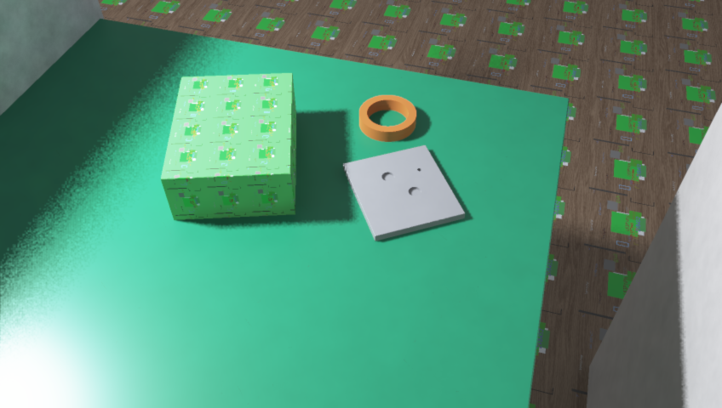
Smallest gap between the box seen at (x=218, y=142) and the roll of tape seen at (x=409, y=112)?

12 cm

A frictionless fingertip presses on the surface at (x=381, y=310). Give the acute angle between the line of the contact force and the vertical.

0°

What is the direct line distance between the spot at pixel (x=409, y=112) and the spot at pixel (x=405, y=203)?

22 cm

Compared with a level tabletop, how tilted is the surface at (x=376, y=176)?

1°

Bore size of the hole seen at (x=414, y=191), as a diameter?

2 cm

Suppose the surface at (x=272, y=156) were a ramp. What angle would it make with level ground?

0°

